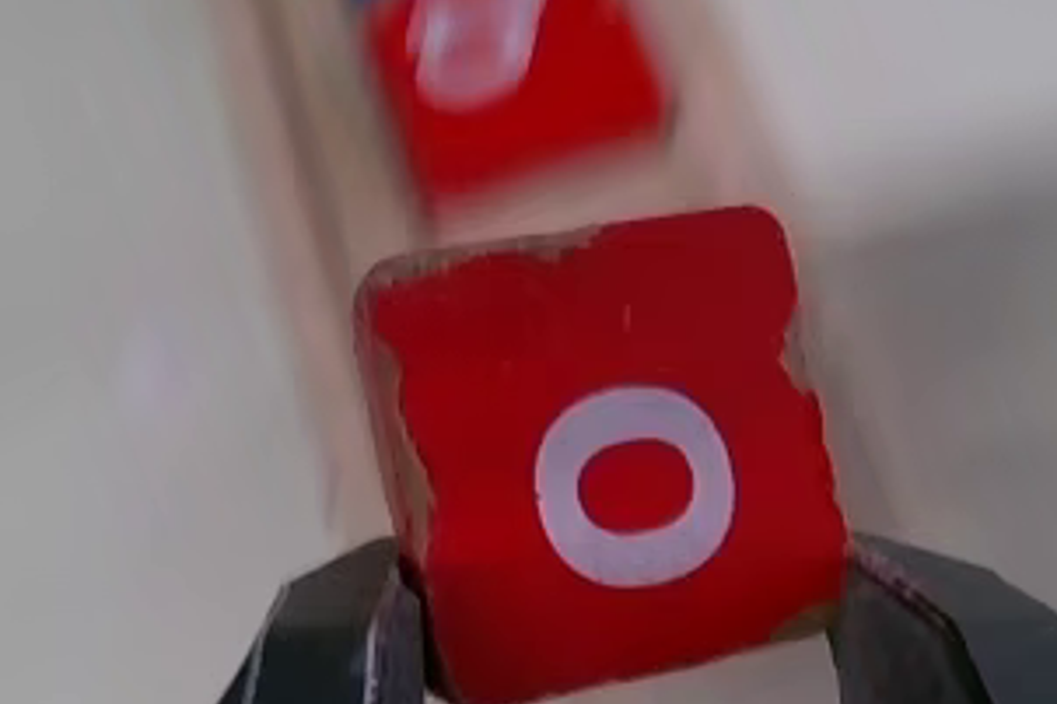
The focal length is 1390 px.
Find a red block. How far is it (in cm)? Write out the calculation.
Position in the image: (593, 404)
Endpoints: (561, 237), (647, 670)
Apparent size = √((647 - 561)² + (670 - 237)²) = 441 px
Actual size ≈ 3.1 cm
Depth = focal length × actual size / apparent size = 1390 × 3.1 / 441 = 9.8 cm
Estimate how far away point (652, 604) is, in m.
0.095
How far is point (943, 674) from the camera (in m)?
0.077
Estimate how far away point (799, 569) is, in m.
0.096
